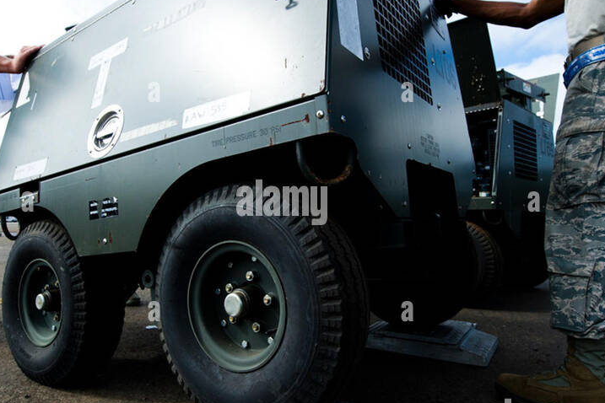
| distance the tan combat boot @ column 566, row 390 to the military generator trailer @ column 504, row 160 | 1.66m |
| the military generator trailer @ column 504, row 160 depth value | 2.77m |
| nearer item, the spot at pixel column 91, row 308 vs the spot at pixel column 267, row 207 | the spot at pixel column 267, row 207 |
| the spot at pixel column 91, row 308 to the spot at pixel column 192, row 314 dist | 0.41m |
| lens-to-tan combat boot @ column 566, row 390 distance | 1.37m |
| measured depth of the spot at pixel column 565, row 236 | 1.43m |
